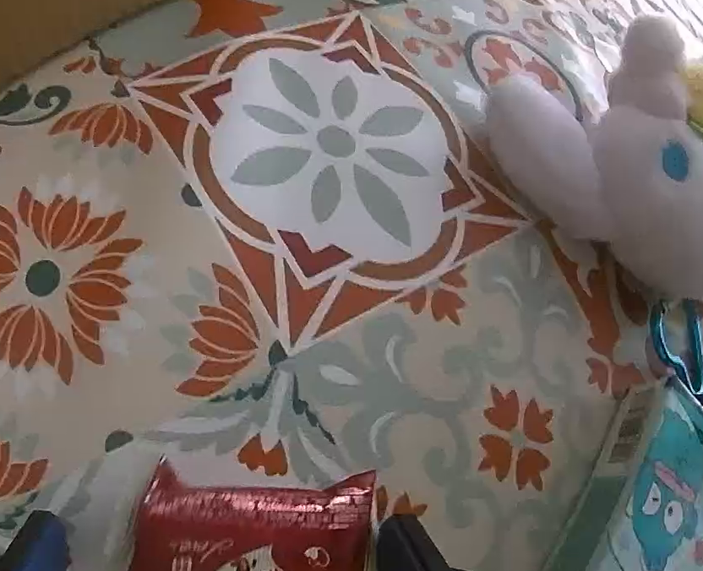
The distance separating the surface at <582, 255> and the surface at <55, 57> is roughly 7.3 inches.
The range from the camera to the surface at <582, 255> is 6.5 inches.
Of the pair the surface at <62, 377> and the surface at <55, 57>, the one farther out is the surface at <55, 57>.
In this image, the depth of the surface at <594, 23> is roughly 9.0 inches.
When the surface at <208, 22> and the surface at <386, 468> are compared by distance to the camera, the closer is the surface at <386, 468>.
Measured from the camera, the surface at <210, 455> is 4.5 inches away.
